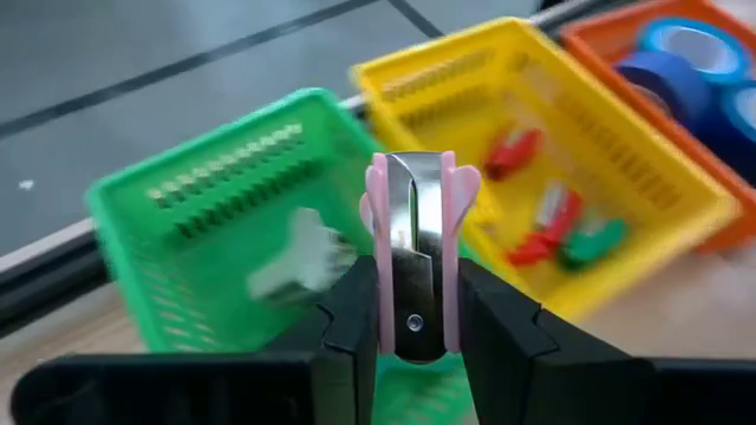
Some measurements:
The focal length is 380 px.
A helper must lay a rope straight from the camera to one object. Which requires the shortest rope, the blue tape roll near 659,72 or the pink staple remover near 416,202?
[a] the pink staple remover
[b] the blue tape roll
[a]
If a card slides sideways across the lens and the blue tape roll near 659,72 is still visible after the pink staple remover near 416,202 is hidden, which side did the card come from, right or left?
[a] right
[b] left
[b]
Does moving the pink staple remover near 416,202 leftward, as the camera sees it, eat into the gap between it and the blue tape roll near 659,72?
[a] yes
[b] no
[b]
